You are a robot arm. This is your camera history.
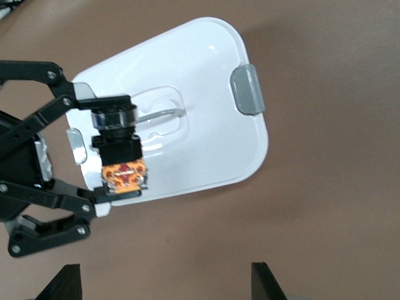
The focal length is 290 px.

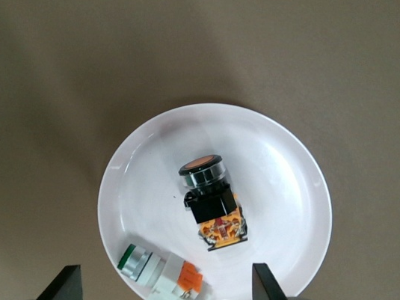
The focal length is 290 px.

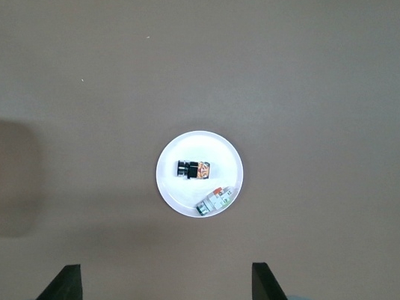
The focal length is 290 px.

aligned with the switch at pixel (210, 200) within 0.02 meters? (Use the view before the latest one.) no
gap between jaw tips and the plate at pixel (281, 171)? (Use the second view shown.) 0.120 meters
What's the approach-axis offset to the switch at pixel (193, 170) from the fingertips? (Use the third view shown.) 0.442 meters
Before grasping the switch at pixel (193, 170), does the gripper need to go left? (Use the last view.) no
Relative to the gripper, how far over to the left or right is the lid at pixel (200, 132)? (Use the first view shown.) right by 0.034 meters
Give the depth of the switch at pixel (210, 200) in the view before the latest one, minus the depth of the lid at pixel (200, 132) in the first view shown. -0.213 meters
